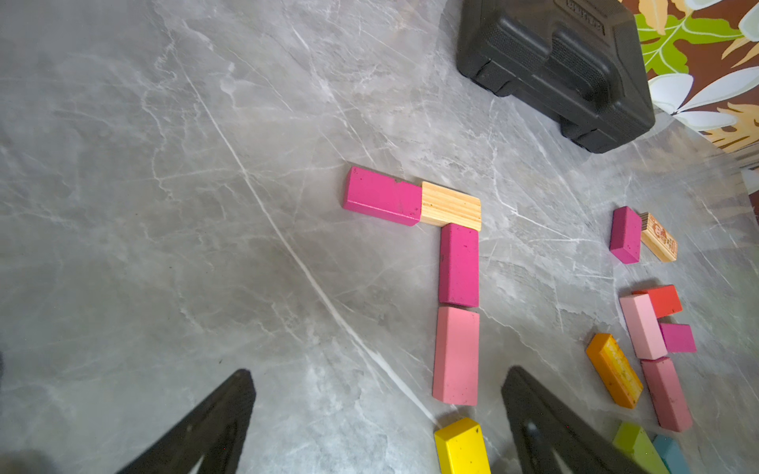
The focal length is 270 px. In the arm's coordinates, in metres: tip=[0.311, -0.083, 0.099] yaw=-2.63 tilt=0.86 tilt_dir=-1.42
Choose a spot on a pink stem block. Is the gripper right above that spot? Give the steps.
Pink stem block: pixel (455, 354)
Where the gripper would land: (326, 359)
Error right in the picture ~ 0.091 m
Error up in the picture ~ 0.001 m
Picture right, in the arm's axes = (cos(yaw), sin(yaw)) = (cos(-2.63), sin(-2.63)) = (-0.872, -0.490)
Picture up, in the arm's axes = (-sin(yaw), cos(yaw)) = (0.490, -0.872)
Move = error right * picture right + error up * picture up = 0.091 * (-0.872, -0.490) + 0.001 * (0.490, -0.872) = (-0.079, -0.045) m
New position = tip + move = (0.311, -0.083) + (-0.079, -0.045) = (0.232, -0.128) m
Distance to move = sqrt((-0.079)**2 + (-0.045)**2) = 0.091 m
Lined up (within 0.02 m)? 0.091 >= 0.02, so no
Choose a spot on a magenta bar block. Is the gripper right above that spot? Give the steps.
Magenta bar block: pixel (382, 196)
Where the gripper would land: (326, 359)
Error right in the picture ~ 0.032 m
Error up in the picture ~ 0.107 m
Picture right, in the arm's axes = (cos(yaw), sin(yaw)) = (cos(-2.63), sin(-2.63)) = (-0.872, -0.490)
Picture up, in the arm's axes = (-sin(yaw), cos(yaw)) = (0.490, -0.872)
Move = error right * picture right + error up * picture up = 0.032 * (-0.872, -0.490) + 0.107 * (0.490, -0.872) = (0.025, -0.109) m
New position = tip + move = (0.311, -0.083) + (0.025, -0.109) = (0.336, -0.192) m
Distance to move = sqrt(0.025**2 + (-0.109)**2) = 0.112 m
Lined up (within 0.02 m)? 0.112 >= 0.02, so no
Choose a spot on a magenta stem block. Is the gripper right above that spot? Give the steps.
Magenta stem block: pixel (459, 265)
Where the gripper would land: (326, 359)
Error right in the picture ~ 0.099 m
Error up in the picture ~ 0.062 m
Picture right, in the arm's axes = (cos(yaw), sin(yaw)) = (cos(-2.63), sin(-2.63)) = (-0.872, -0.490)
Picture up, in the arm's axes = (-sin(yaw), cos(yaw)) = (0.490, -0.872)
Move = error right * picture right + error up * picture up = 0.099 * (-0.872, -0.490) + 0.062 * (0.490, -0.872) = (-0.056, -0.103) m
New position = tip + move = (0.311, -0.083) + (-0.056, -0.103) = (0.255, -0.186) m
Distance to move = sqrt((-0.056)**2 + (-0.103)**2) = 0.117 m
Lined up (within 0.02 m)? 0.117 >= 0.02, so no
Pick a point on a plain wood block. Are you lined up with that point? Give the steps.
Plain wood block: pixel (451, 206)
Where the gripper would land: (326, 359)
Error right in the picture ~ 0.096 m
Error up in the picture ~ 0.109 m
Picture right, in the arm's axes = (cos(yaw), sin(yaw)) = (cos(-2.63), sin(-2.63)) = (-0.872, -0.490)
Picture up, in the arm's axes = (-sin(yaw), cos(yaw)) = (0.490, -0.872)
Move = error right * picture right + error up * picture up = 0.096 * (-0.872, -0.490) + 0.109 * (0.490, -0.872) = (-0.030, -0.142) m
New position = tip + move = (0.311, -0.083) + (-0.030, -0.142) = (0.281, -0.225) m
Distance to move = sqrt((-0.030)**2 + (-0.142)**2) = 0.145 m
Lined up (within 0.02 m)? 0.145 >= 0.02, so no
